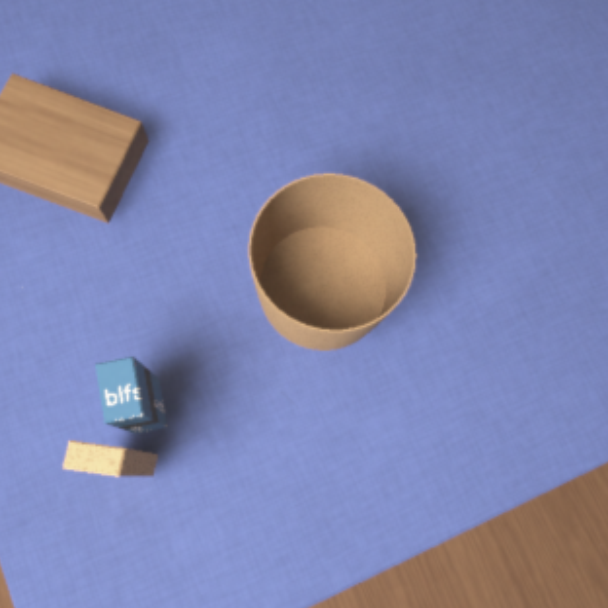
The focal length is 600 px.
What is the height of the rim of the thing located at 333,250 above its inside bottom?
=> 5.4 centimeters
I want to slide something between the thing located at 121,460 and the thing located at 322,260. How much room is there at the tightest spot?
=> 8.8 centimeters
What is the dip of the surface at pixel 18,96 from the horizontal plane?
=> 0°
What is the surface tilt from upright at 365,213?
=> 4°
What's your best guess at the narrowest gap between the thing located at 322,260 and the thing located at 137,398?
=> 6.3 centimeters
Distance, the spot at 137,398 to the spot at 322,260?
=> 13.5 centimeters
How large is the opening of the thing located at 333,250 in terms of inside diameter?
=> 7.8 centimeters
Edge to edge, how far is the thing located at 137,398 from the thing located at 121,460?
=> 0.9 centimeters
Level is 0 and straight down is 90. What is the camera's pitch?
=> 73°
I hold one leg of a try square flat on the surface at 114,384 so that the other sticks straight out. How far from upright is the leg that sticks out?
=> 0°
